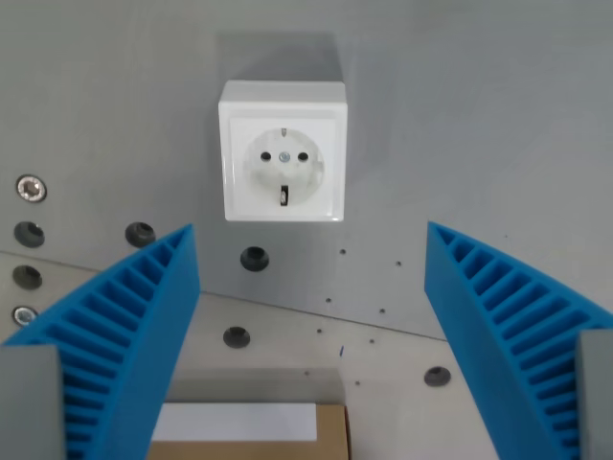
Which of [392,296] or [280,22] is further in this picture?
[392,296]

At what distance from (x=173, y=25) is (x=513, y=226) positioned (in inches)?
8.82

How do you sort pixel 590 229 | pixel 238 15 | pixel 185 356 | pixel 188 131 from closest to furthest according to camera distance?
pixel 238 15
pixel 188 131
pixel 590 229
pixel 185 356

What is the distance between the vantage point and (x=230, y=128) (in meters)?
0.27

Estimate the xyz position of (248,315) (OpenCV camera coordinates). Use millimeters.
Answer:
(-40, 52, 380)

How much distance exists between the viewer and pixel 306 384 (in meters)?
0.40

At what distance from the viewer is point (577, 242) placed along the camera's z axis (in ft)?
1.17

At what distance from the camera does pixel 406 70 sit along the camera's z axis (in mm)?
309

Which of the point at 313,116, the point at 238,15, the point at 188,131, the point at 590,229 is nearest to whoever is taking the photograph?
the point at 313,116

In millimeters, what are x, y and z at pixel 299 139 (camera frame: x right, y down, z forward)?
(-5, -48, 285)

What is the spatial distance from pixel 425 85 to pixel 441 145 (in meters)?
0.04

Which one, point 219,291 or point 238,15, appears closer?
point 238,15

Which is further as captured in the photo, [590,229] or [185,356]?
[185,356]

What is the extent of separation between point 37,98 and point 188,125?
0.266 ft

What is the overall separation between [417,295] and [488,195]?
3.08 inches

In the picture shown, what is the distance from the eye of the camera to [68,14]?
0.30 meters

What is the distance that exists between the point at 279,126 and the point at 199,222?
102 mm

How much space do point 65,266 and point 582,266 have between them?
32.2cm

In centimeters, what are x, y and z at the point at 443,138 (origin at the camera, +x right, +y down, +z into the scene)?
(7.5, -5.5, 32.6)

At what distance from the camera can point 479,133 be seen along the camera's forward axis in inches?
12.79

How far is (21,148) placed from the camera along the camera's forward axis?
32.9 centimetres

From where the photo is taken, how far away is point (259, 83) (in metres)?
0.31

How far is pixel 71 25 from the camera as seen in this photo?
30.0 cm
